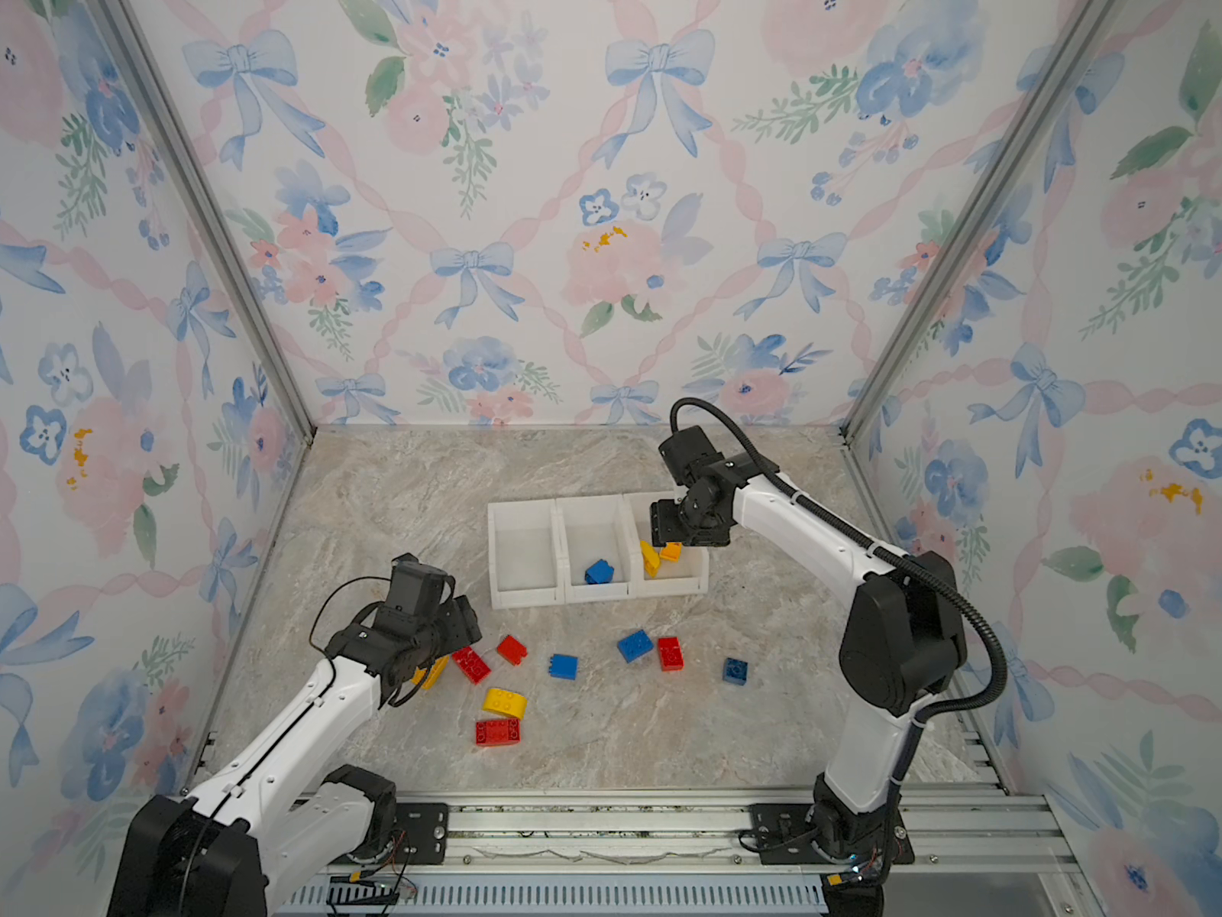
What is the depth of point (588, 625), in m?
0.951
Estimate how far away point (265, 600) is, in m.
0.981
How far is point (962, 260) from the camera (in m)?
0.934
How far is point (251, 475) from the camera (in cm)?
106.5
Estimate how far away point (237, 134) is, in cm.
82.2
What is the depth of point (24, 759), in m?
0.591
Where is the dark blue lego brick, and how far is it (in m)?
(735, 672), 0.879 m
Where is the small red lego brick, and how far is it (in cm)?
(512, 649), 91.8 cm
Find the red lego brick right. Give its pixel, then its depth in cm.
(671, 660), 89.7 cm
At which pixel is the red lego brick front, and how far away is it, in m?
(491, 731), 0.825 m
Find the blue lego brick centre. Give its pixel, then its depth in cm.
(560, 666), 90.8 cm
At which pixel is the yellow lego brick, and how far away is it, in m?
(514, 704), 0.855 m
